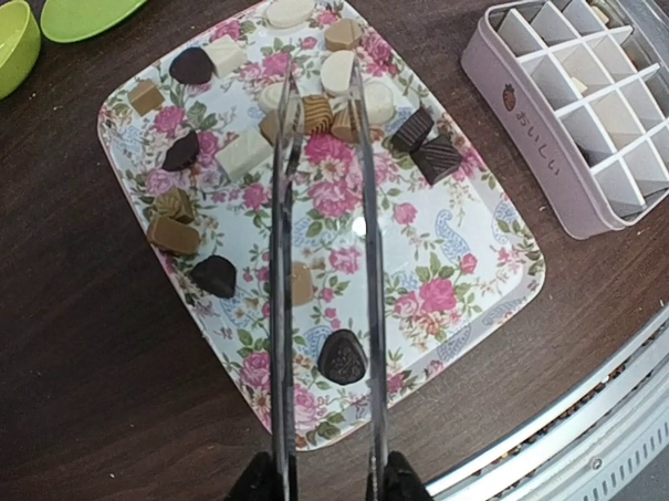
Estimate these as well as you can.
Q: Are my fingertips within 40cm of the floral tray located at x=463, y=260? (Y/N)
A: Y
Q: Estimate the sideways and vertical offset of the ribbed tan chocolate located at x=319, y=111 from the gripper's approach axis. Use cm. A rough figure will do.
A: Left by 1cm / up by 9cm
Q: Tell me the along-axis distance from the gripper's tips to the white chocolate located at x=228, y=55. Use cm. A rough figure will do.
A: 22cm
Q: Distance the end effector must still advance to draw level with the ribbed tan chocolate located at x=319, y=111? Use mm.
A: 178mm
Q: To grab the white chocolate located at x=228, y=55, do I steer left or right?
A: Left
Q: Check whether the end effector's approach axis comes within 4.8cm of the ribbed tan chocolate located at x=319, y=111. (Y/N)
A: N
